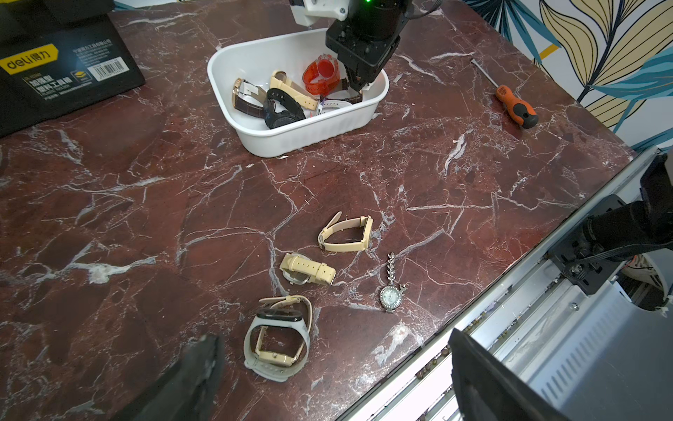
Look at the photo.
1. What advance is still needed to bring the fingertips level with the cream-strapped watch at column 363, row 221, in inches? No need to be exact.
~8 inches.
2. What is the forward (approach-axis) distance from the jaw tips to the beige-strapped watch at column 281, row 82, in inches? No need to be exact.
~14 inches.
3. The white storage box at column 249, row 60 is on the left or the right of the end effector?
Left.
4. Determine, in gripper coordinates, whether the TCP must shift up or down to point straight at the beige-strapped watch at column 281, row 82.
Up.
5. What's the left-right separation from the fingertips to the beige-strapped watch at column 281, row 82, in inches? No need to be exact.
Left: 3 inches.
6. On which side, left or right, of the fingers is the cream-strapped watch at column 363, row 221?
Right.
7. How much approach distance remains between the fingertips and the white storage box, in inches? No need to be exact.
~14 inches.
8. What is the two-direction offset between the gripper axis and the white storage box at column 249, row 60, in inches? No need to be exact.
Left: 5 inches; up: 5 inches.
